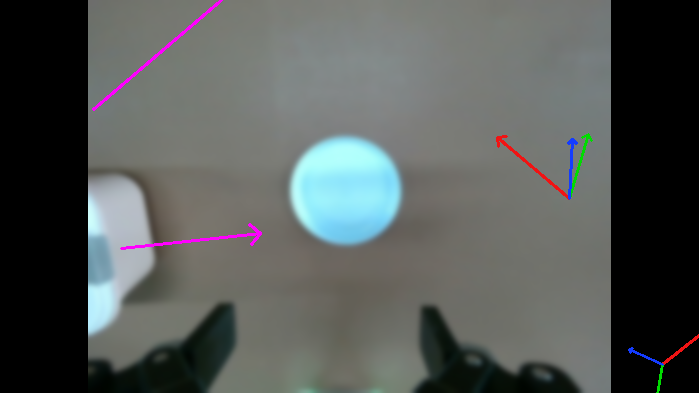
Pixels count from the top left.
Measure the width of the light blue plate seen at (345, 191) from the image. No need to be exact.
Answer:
7 inches
